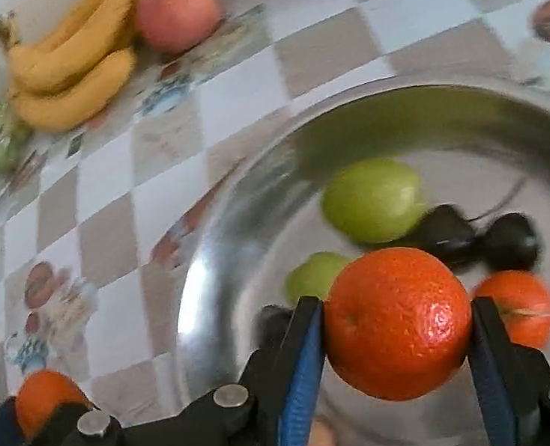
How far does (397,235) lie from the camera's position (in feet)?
0.655

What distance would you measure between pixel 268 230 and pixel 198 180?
0.076 meters

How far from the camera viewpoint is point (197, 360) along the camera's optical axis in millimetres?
224

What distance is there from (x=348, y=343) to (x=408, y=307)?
0.057ft

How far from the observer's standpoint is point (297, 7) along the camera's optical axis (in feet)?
1.043

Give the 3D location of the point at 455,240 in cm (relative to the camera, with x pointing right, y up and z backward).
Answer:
(7.6, -0.8, -18.4)

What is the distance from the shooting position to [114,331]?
0.968 feet

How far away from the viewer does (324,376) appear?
212 millimetres

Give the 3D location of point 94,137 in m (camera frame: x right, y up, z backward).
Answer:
(-0.165, 0.072, -0.385)

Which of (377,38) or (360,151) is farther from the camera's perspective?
(377,38)

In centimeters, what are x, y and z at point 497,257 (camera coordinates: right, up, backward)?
(9.1, -1.5, -17.4)

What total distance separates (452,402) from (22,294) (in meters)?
0.363

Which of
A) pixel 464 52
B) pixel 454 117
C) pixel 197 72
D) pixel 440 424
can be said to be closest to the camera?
pixel 440 424

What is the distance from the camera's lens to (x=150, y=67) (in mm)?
386

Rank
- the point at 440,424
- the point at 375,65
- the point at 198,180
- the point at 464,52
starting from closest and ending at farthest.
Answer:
1. the point at 440,424
2. the point at 464,52
3. the point at 375,65
4. the point at 198,180

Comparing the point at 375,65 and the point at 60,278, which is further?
the point at 60,278

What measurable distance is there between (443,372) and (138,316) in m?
0.228

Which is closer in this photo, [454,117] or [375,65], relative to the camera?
[454,117]

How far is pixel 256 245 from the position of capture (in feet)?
0.809

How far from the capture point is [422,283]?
0.103m

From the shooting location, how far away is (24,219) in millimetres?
407

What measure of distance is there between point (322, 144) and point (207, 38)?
18.6cm

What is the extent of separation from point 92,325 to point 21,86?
0.261 metres
